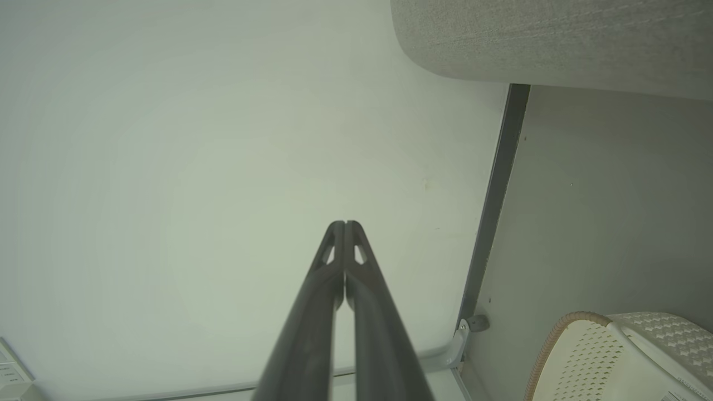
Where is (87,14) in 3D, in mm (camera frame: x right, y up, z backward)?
(-417, 318, -383)

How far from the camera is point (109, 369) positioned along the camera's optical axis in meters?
0.745

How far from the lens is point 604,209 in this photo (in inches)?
17.39

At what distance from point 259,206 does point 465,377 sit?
854 millimetres

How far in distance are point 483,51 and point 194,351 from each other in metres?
0.947

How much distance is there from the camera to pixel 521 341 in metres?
0.667

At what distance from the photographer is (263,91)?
487 millimetres

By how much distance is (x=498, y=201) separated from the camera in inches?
26.99

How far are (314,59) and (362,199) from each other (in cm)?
29.3

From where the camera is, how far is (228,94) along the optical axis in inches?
18.90

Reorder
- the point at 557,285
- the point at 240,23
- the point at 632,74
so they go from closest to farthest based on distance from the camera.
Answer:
the point at 632,74
the point at 240,23
the point at 557,285

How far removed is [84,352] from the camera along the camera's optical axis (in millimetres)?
695

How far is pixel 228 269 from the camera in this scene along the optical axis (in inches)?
25.91

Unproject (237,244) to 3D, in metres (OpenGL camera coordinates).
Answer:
(-0.281, -0.056, -0.630)

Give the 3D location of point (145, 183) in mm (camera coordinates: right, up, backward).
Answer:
(-420, 73, -525)

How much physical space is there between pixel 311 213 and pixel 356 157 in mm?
163

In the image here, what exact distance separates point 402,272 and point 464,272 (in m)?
0.196

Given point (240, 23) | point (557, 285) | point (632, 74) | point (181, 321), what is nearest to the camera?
point (632, 74)

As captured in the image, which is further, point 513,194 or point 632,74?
point 513,194

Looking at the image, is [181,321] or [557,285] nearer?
[557,285]

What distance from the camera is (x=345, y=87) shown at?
0.508m

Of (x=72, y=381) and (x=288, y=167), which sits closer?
(x=288, y=167)

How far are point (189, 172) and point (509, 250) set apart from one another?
757 millimetres
